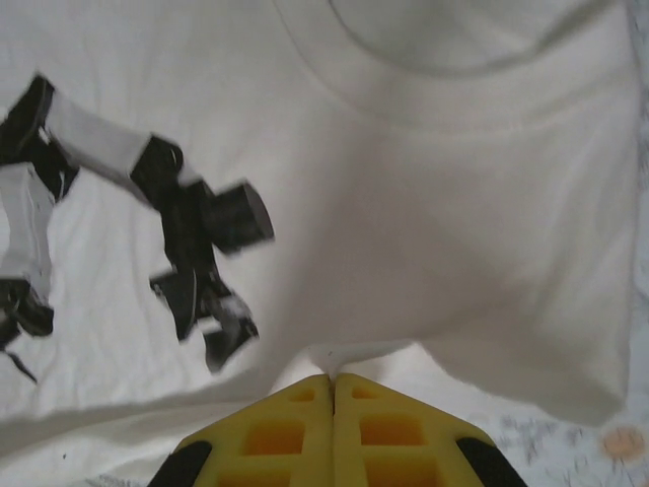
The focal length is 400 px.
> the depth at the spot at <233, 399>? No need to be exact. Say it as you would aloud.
twenty-seven centimetres
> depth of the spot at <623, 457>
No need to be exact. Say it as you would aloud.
twenty centimetres
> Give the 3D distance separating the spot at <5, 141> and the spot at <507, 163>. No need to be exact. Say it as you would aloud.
twenty-nine centimetres
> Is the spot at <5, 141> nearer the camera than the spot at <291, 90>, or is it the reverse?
the spot at <291, 90>
